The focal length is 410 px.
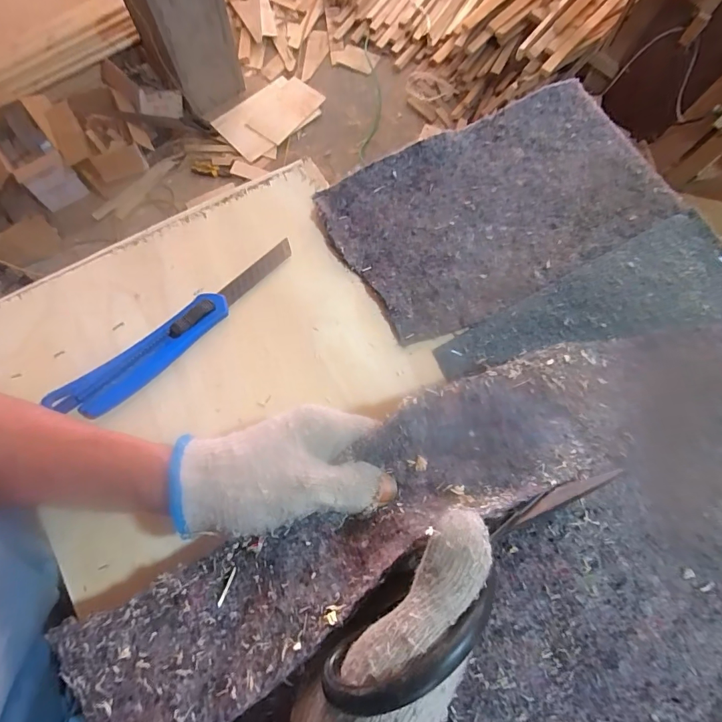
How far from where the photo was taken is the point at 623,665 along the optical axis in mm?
231

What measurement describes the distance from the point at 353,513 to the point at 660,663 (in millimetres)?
193

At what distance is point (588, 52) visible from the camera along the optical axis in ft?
4.64

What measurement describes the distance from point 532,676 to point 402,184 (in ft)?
1.27

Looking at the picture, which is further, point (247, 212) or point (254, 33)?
point (254, 33)

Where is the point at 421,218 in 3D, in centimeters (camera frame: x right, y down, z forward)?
(5.6, -13.2, 37.6)

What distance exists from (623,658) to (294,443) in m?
0.22

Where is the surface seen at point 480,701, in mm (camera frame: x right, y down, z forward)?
(70, 199, 238)

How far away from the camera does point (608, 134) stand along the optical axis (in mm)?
402

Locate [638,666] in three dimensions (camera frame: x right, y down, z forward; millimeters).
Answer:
(157, 173, 230)

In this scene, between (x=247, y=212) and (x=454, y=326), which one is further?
(x=247, y=212)

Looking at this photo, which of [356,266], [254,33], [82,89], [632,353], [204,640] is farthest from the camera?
[254,33]

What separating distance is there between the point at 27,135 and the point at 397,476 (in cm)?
204.4

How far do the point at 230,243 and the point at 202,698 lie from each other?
1.078 feet

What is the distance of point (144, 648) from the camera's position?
0.22 metres

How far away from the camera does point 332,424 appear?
254mm

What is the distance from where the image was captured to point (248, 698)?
0.628ft

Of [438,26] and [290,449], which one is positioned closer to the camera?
[290,449]

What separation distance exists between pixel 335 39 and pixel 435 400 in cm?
200.1

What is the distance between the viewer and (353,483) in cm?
24.2

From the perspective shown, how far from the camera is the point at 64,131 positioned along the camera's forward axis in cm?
153.6

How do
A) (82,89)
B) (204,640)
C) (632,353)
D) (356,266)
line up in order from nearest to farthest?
(204,640), (632,353), (356,266), (82,89)

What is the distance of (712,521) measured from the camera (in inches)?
9.68
